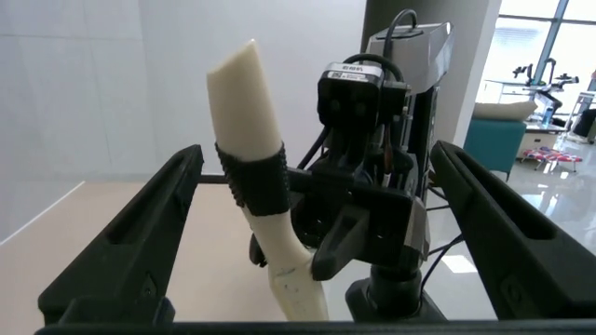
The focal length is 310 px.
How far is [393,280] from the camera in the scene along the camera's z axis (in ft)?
1.46

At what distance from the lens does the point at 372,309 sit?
0.48 m
